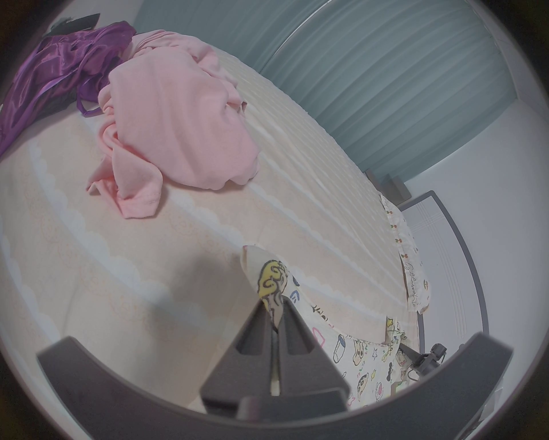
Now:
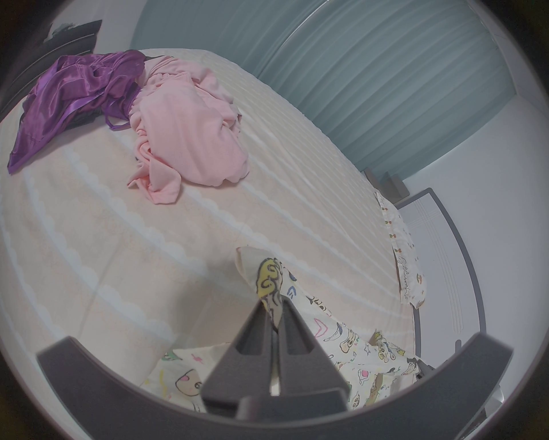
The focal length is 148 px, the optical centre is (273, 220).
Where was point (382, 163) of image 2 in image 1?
[384, 165]
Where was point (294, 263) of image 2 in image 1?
[317, 289]
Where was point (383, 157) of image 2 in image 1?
[385, 158]
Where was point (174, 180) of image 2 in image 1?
[153, 181]
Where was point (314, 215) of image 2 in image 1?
[332, 224]
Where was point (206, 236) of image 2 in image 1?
[203, 267]
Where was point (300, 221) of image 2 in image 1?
[319, 233]
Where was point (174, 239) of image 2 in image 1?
[154, 276]
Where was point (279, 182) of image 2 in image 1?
[293, 184]
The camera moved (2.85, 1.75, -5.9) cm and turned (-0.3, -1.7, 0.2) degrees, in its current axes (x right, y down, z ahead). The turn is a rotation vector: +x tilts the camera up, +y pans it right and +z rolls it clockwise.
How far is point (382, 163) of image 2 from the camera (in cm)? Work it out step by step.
In image 1: (384, 165)
Lens distortion: too large to triangulate
Depth ≈ 119.5 cm
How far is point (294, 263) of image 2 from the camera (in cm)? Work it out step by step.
In image 1: (317, 289)
Lens distortion: too large to triangulate
Depth ≈ 23.1 cm
